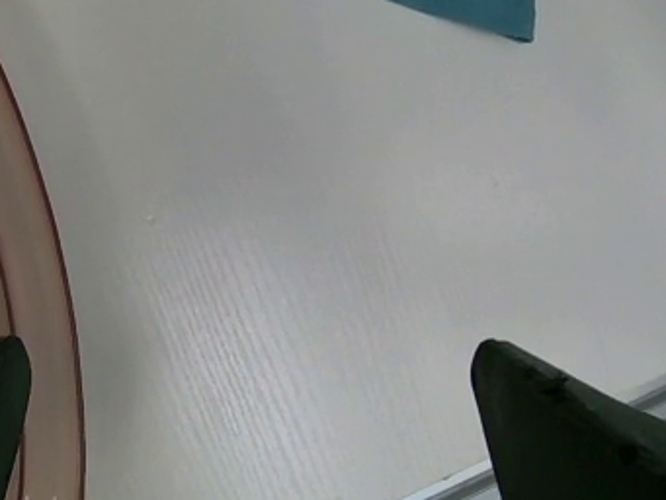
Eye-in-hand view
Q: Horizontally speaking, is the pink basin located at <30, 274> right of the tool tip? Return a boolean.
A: False
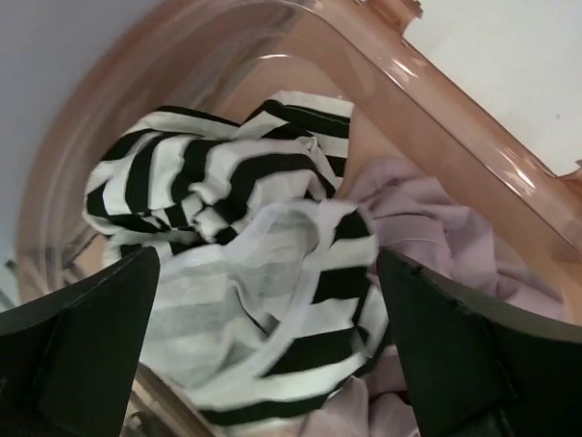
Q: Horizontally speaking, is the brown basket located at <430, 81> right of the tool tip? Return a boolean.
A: True
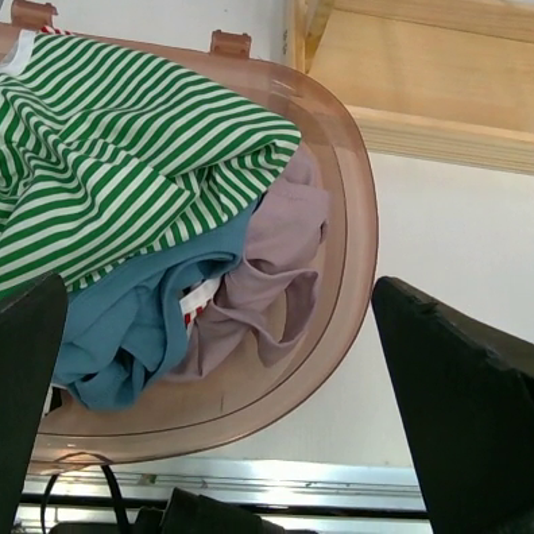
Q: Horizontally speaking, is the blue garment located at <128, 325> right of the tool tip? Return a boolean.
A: False
